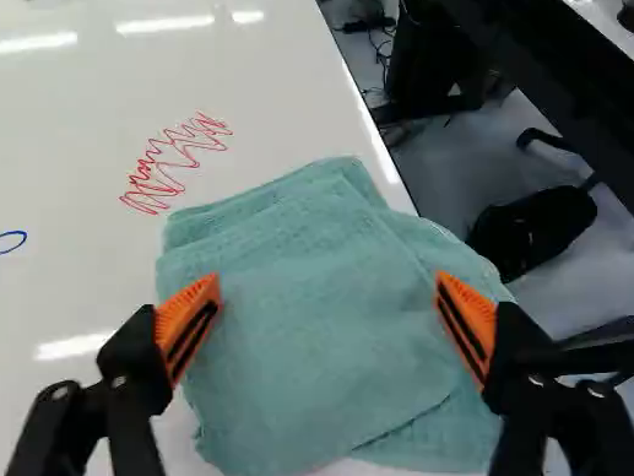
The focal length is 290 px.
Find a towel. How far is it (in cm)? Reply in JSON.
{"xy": [313, 371], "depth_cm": 16.1}
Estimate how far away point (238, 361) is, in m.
0.164
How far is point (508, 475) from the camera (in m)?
0.079
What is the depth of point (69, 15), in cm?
36.9
